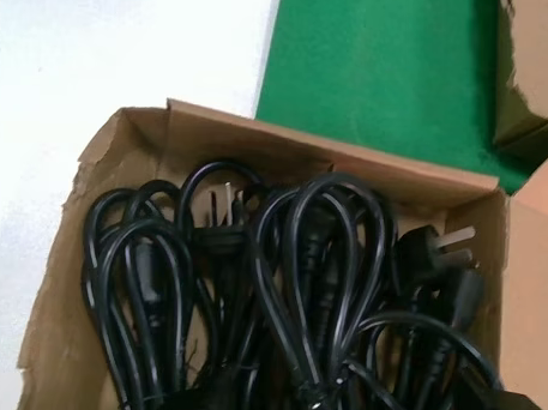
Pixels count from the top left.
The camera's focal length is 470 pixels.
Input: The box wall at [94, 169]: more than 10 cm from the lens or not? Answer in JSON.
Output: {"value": true}
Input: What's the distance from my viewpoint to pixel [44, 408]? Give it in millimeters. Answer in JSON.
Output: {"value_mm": 203}
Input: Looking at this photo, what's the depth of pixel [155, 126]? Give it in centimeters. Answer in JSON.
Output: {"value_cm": 23.3}
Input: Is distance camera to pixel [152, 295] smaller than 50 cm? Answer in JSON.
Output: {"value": true}
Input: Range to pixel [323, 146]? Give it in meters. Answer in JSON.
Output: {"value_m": 0.224}
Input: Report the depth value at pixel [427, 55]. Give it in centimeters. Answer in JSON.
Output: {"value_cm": 32.4}
